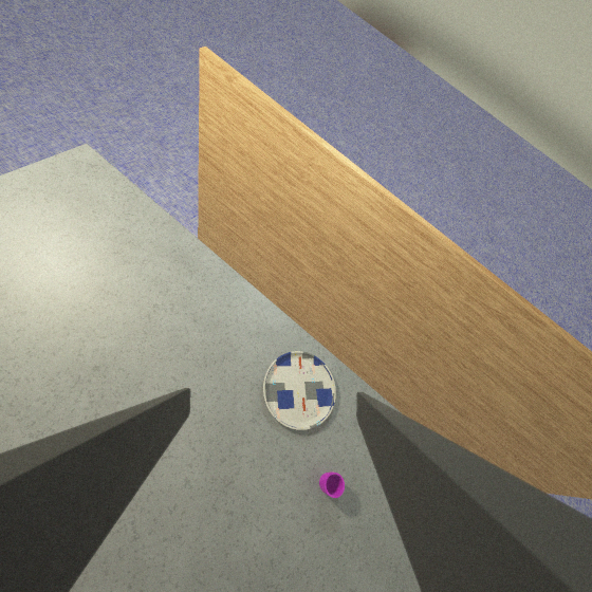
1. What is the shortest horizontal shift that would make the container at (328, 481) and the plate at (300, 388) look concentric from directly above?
approximately 5.9 inches
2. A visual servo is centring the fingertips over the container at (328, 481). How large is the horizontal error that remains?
approximately 7.4 inches
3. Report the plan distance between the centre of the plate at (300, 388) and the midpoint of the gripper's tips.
approximately 5.8 inches
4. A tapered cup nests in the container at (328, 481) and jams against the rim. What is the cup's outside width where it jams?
approximately 1.1 inches
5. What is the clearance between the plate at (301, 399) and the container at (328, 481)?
approximately 2.7 inches
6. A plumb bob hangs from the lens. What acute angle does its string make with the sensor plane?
approximately 58°
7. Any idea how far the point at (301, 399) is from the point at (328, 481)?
approximately 5.1 inches
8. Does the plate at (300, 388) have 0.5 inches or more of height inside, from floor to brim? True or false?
false
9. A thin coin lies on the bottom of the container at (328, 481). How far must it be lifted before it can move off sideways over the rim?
approximately 0.8 inches
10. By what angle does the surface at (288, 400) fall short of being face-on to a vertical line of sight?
approximately 0°
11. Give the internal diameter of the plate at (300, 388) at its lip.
approximately 5.0 inches
